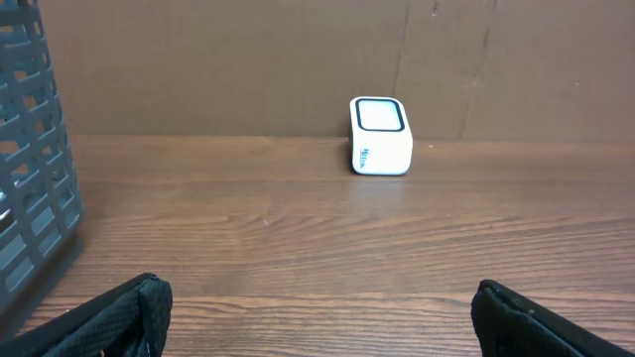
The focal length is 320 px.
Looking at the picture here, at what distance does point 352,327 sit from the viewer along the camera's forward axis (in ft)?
0.90

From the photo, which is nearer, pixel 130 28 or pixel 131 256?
pixel 131 256

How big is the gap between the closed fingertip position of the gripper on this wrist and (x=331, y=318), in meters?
0.21

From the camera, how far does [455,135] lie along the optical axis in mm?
641

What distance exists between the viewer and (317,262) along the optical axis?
33.9cm

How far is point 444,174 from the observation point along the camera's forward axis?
0.52 m

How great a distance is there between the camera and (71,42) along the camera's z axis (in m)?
0.54

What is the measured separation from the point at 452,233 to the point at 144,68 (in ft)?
1.86

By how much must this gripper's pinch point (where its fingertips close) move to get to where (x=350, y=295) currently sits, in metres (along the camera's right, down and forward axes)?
(0.031, 0.075, 0.208)

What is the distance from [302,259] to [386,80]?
385mm

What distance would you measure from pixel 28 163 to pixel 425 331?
34.4 cm

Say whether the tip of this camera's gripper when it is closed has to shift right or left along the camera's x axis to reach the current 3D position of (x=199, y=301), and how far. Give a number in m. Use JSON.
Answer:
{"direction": "left", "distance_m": 0.107}

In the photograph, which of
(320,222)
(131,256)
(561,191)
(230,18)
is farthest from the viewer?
(230,18)

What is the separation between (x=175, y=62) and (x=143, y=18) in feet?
0.26

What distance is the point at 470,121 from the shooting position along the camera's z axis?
627 millimetres

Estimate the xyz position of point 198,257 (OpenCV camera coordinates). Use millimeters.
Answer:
(-126, 82, 339)

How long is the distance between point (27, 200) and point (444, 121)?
619 mm

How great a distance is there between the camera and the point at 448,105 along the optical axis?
61.0cm

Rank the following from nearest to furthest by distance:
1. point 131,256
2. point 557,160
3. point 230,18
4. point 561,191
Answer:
point 131,256
point 561,191
point 230,18
point 557,160

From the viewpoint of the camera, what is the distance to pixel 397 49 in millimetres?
557

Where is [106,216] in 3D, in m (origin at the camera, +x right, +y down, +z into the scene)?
(-0.260, 0.045, 0.392)

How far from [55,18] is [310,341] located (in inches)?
25.10

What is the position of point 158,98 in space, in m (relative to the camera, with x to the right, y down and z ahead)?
(-0.297, -0.151, 0.595)

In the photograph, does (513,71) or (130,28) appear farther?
(513,71)

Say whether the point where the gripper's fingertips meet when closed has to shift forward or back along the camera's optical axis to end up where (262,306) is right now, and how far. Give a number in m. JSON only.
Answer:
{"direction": "forward", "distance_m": 0.194}

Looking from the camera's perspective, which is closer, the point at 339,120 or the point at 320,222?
the point at 320,222

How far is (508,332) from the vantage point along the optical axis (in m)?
0.08
